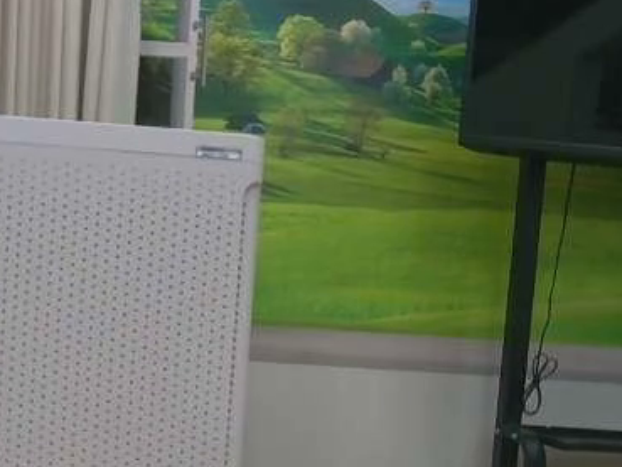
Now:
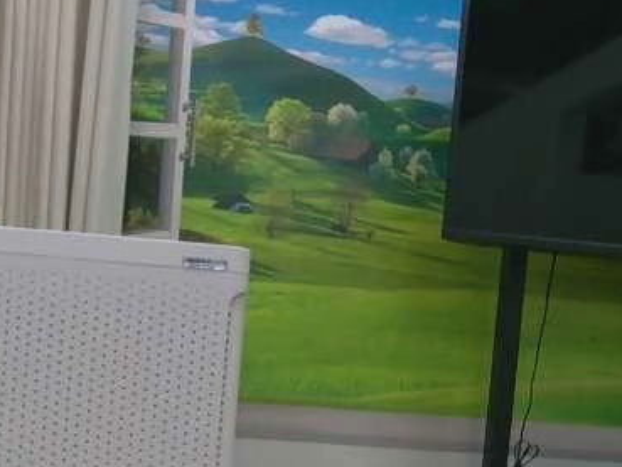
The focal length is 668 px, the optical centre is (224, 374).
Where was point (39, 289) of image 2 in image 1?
[52, 179]
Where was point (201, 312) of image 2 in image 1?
[216, 202]
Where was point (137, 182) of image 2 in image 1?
[148, 105]
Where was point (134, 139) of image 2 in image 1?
[144, 58]
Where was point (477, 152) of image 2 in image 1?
[495, 54]
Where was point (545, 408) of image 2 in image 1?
[563, 329]
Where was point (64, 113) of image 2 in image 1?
[74, 26]
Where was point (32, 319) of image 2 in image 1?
[46, 210]
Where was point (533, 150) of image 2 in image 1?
[552, 52]
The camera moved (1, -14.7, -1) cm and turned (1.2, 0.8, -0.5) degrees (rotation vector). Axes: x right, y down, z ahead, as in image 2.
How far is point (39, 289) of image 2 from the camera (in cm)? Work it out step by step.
Match in image 1: (52, 179)
Lens distortion: small
Without the rotation = (52, 179) rotated by (-1.2, -0.8, 0.5) degrees = (45, 192)
Disparity in y = 192 - 289 = -97 px
Pixels from centre = 192 - 374 = -182 px
Depth = (focal length * move down - pixels from centre * move ahead) / disparity = (668 * (-14.7) - (-182) * (-1)) / (-97) = (-9819.6 - 182) / (-97) = -10001.6 / (-97) = 103.1 cm
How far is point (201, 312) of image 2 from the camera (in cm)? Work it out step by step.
Match in image 1: (216, 202)
Lens distortion: small
Without the rotation = (216, 202) rotated by (-1.2, -0.8, 0.5) degrees = (208, 217)
Disparity in y = 217 - 312 = -95 px
Pixels from centre = 217 - 374 = -157 px
Depth = (focal length * move down - pixels from centre * move ahead) / disparity = (668 * (-14.7) - (-157) * (-1)) / (-95) = (-9819.6 - 157) / (-95) = -9976.6 / (-95) = 105.0 cm
